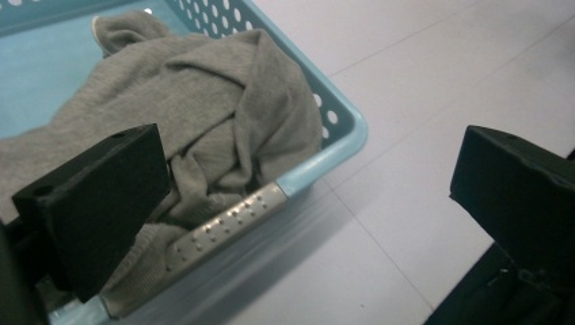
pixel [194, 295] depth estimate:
17.9 cm
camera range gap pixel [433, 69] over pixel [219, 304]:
14.0 cm
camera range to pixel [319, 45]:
30.8 cm
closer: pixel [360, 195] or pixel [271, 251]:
Pixel [271, 251]
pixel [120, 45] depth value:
20.3 cm
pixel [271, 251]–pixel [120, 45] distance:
17.7 cm
